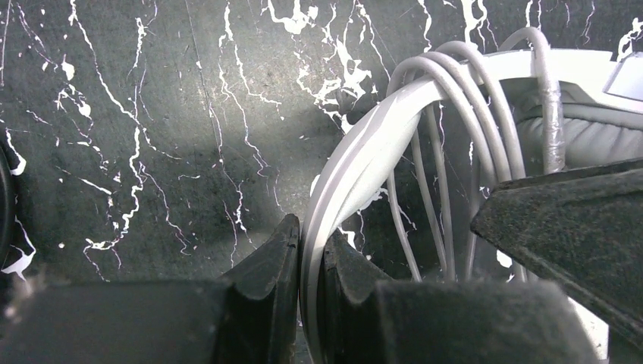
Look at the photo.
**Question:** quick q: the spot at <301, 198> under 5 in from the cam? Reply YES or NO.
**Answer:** NO

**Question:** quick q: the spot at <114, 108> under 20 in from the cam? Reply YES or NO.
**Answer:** YES

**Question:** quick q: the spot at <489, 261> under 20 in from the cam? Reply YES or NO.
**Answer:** YES

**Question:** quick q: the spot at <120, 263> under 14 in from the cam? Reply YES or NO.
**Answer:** YES

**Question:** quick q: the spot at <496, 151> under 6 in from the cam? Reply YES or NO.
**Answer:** YES

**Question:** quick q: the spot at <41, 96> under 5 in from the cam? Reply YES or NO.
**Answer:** NO

